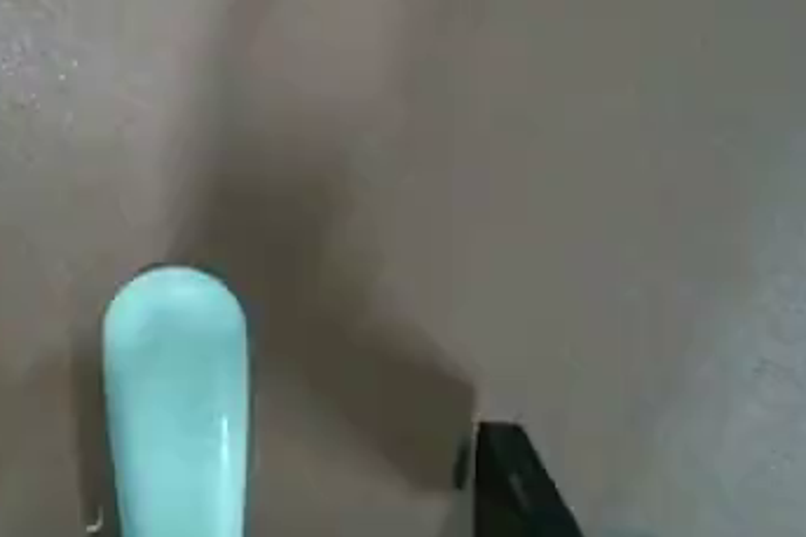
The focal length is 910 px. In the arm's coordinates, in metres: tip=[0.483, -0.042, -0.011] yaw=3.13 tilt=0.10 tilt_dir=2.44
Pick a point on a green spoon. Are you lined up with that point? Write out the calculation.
Green spoon: at (181, 472)
Spot straight below the gripper: (220, 439)
Gap right in the image ~ -0.006 m
Gap up in the image ~ 0.004 m
Image right, in the arm's axes = (cos(yaw), sin(yaw)) = (cos(3.13), sin(3.13)) = (-1.000, 0.012)
Image up, in the arm's axes = (-sin(yaw), cos(yaw)) = (-0.012, -1.000)
Move = gap right * image right + gap up * image up = -0.006 * (-1.000, 0.012) + 0.004 * (-0.012, -1.000) = (0.006, -0.004) m
New position = tip + move = (0.483, -0.042) + (0.006, -0.004) = (0.489, -0.046) m
Distance to move = sqrt(0.006**2 + (-0.004)**2) = 0.007 m
Lined up (within 0.02 m)? 0.007 < 0.02, so yes
